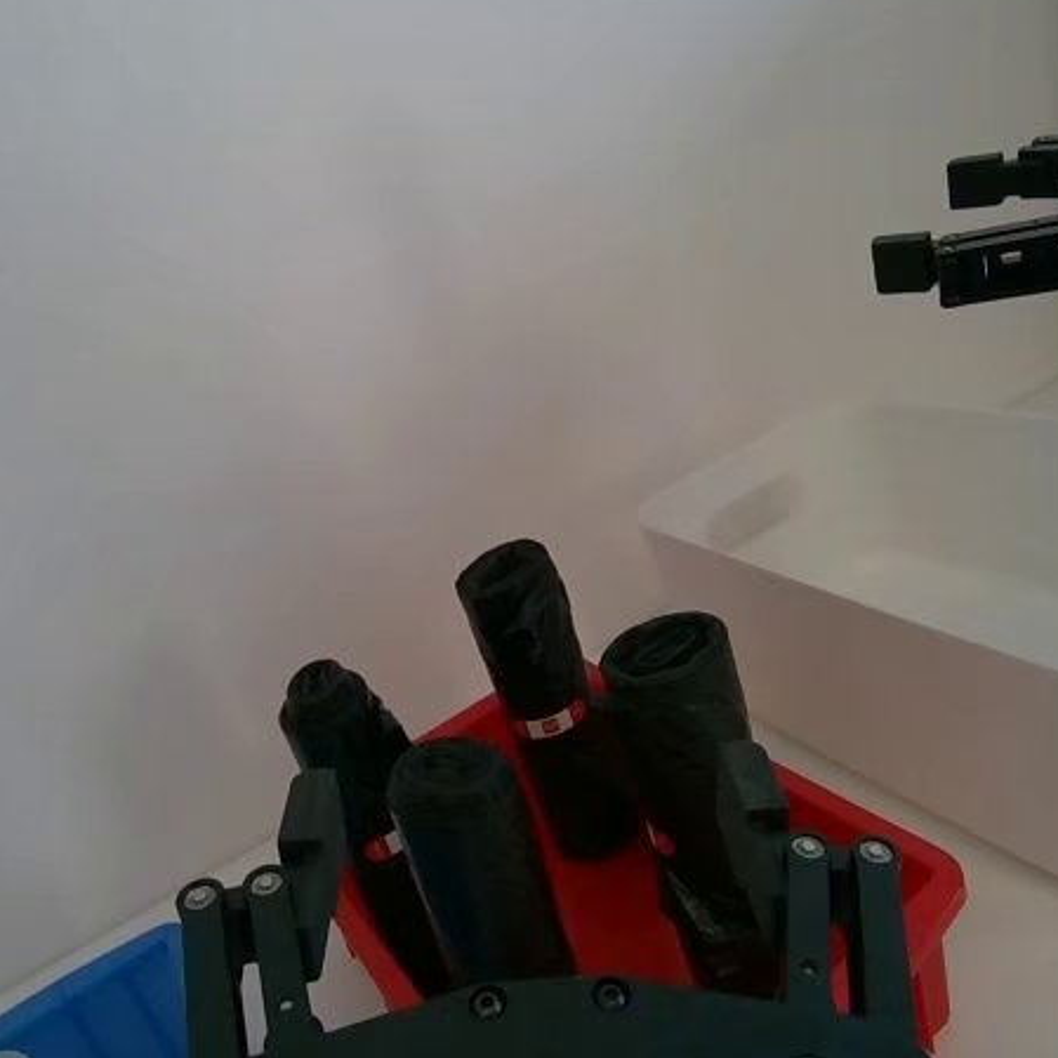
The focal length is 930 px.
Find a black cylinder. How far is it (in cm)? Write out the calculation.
Position in the image: (458, 802)
Opposite edges: (421, 886), (538, 843)
Apparent size = √((538 − 421)² + (886 − 843)²) = 125 px
Real size ≈ 3.9 cm
Distance from the camera = focal length × real size ÷ apparent size = 930 × 3.9 ÷ 125 = 29.0 cm
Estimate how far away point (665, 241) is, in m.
0.603
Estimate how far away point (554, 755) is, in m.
0.421
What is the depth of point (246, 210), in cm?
47.6
